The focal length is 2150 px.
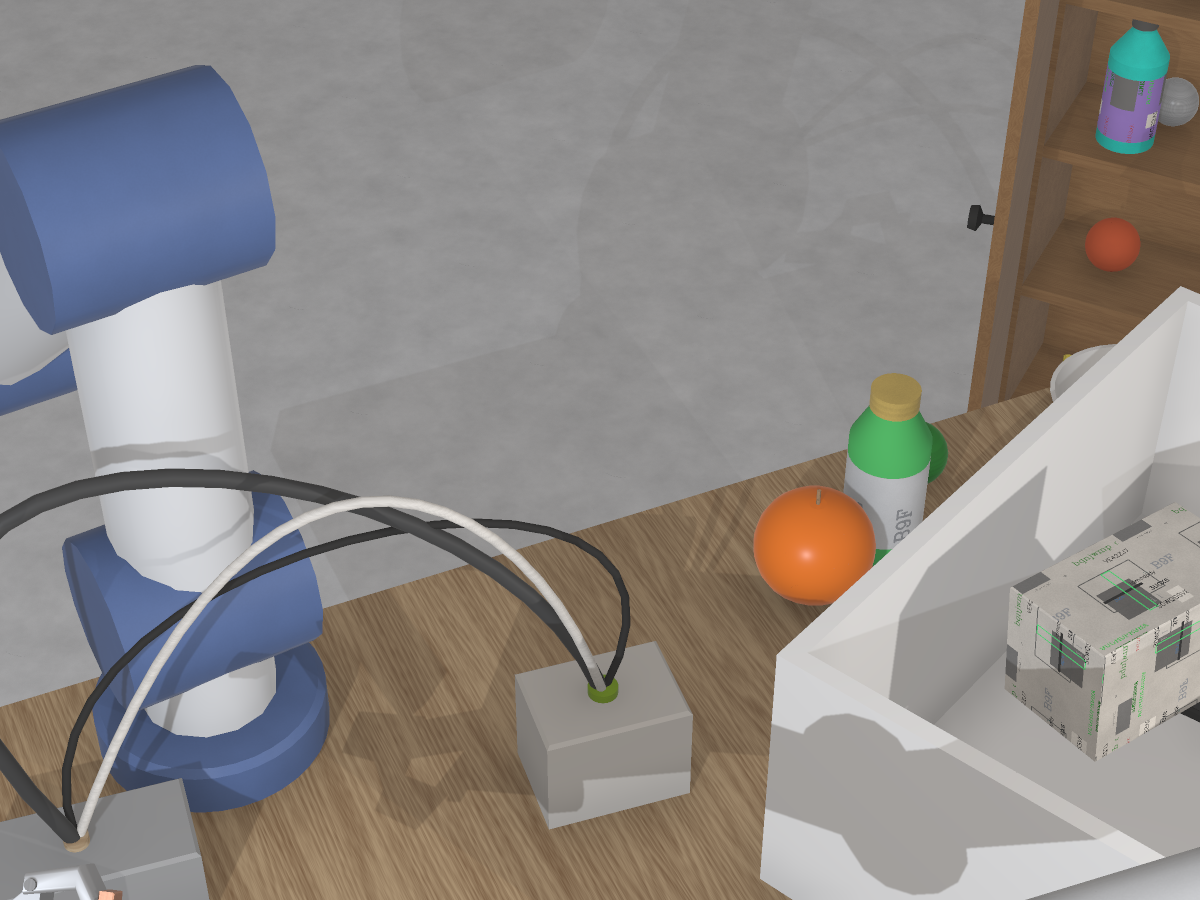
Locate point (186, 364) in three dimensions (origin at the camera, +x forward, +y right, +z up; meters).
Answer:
(1.026, -0.198, 0.041)

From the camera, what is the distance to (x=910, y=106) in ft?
11.093

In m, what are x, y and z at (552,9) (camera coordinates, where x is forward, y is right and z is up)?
(3.622, -0.080, 0.743)

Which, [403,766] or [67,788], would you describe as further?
[403,766]

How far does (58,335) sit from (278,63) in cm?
245.5

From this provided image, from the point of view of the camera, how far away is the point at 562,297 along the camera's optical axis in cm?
299.0

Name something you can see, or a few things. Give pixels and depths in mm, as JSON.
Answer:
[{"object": "box", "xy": [1111, 634], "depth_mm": 1049}]

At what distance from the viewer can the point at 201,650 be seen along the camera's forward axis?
111.9 centimetres

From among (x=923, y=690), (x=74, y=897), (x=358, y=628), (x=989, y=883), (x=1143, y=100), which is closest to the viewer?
(x=989, y=883)

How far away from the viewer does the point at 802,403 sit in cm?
280.9

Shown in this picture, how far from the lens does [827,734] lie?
1044 millimetres

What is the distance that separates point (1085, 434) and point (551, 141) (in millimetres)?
2162

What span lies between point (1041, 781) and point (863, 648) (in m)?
0.173

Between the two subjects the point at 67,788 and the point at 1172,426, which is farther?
the point at 1172,426

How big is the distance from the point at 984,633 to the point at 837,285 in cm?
181.6

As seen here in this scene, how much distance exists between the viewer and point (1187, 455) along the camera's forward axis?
1320 millimetres

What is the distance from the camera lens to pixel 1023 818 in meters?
0.978

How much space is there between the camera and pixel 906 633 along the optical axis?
1133 mm
